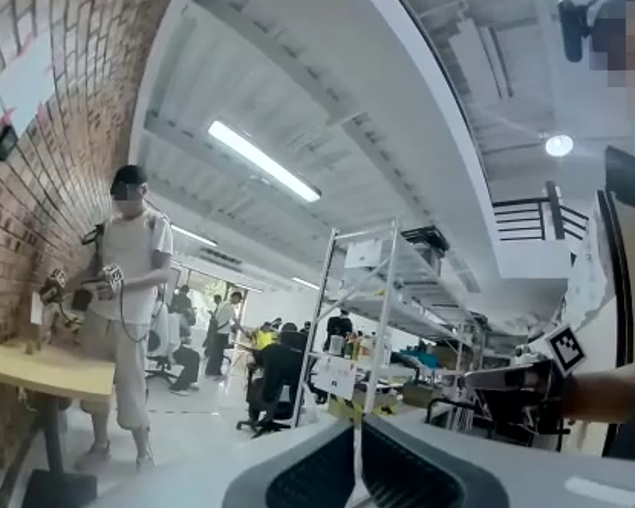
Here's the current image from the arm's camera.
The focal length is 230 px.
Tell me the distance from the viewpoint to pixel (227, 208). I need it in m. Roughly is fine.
3.8 m
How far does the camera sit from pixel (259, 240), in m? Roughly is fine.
4.3 m
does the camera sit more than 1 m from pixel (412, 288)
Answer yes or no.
yes
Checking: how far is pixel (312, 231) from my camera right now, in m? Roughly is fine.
3.6 m
